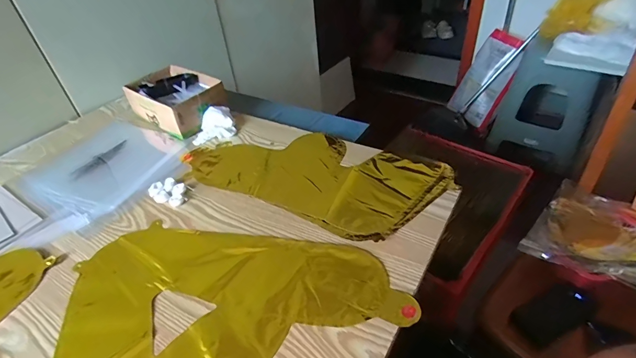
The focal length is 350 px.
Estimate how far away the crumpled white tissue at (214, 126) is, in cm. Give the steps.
Edges: (228, 107), (194, 144)
Actual size ~ 9.8 cm
Size in the image = sqrt((228 - 194)**2 + (144 - 107)**2) = 50 px
Distance = focal length * actual size / size in the image = 350 * 9.8 / 50 = 68.6 cm
